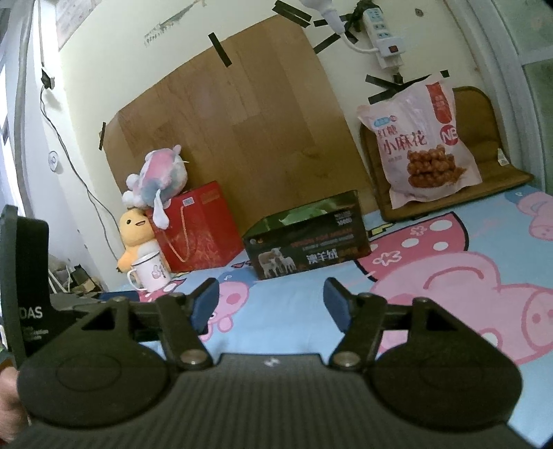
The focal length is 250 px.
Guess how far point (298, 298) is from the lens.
34.7 centimeters
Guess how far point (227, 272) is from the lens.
54.5 centimeters
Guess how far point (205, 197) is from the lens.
59.6 centimeters
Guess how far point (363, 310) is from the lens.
8.1 centimeters
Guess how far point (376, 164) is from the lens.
54.7 centimeters
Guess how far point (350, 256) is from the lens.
38.4 centimeters
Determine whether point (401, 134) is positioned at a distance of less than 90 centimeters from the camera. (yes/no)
Yes
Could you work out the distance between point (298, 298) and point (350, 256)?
10.8 centimeters
